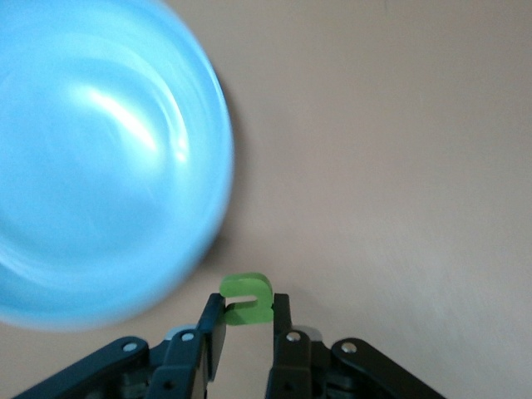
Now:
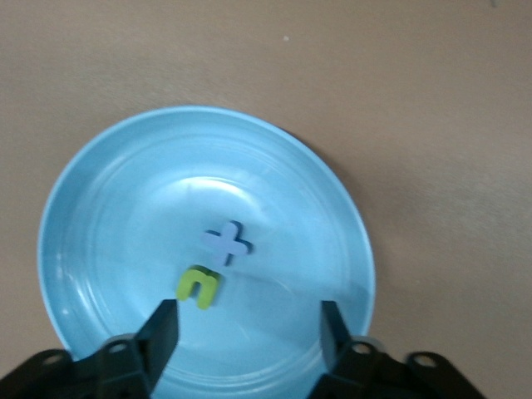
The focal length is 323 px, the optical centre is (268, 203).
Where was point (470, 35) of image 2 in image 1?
[366, 19]
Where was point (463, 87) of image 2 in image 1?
[352, 58]
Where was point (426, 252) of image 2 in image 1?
[289, 194]
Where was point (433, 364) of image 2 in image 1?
on the gripper
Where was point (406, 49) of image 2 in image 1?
[315, 13]
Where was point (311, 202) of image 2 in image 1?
[194, 108]
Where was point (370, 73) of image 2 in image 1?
[280, 22]
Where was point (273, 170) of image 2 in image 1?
[170, 70]
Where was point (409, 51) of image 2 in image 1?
[316, 16]
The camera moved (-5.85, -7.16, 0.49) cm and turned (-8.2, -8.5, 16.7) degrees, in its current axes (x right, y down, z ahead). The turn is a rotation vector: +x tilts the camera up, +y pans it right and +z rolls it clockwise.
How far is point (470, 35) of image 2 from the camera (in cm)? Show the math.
In image 1: (366, 19)
Lens distortion: small
With the camera's turn undone = (366, 19) rotated by (8.2, 8.5, -16.7) degrees = (359, -91)
Parallax in y = -91 - 35 = -126 px
Pixels from centre = -91 - 203 = -294 px
Depth = (focal length * move down - pixels from centre * move ahead) / parallax = (323 * (-7.16) - (-294) * 0.49) / (-126) = (-2312.68 - (-144.06)) / (-126) = -2168.62 / (-126) = 17.2 cm
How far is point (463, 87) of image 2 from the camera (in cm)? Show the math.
In image 1: (352, 58)
Lens distortion: small
With the camera's turn undone = (352, 58) rotated by (8.2, 8.5, -16.7) degrees = (355, -38)
Parallax in y = -38 - 87 = -125 px
Pixels from centre = -38 - 203 = -241 px
Depth = (focal length * move down - pixels from centre * move ahead) / parallax = (323 * (-7.16) - (-241) * 0.49) / (-125) = (-2312.68 - (-118.09)) / (-125) = -2194.59 / (-125) = 17.6 cm
